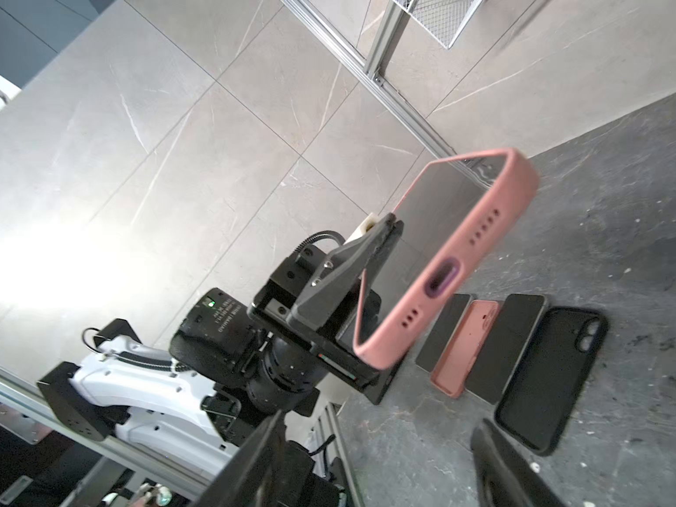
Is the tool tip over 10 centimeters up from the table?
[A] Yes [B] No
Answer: [A] Yes
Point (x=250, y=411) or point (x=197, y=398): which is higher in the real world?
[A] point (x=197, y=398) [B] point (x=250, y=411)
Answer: [A] point (x=197, y=398)
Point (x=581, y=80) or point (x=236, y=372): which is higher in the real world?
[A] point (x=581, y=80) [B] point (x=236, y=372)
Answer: [B] point (x=236, y=372)
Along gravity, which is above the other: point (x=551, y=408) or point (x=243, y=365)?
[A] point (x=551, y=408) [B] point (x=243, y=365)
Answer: [B] point (x=243, y=365)
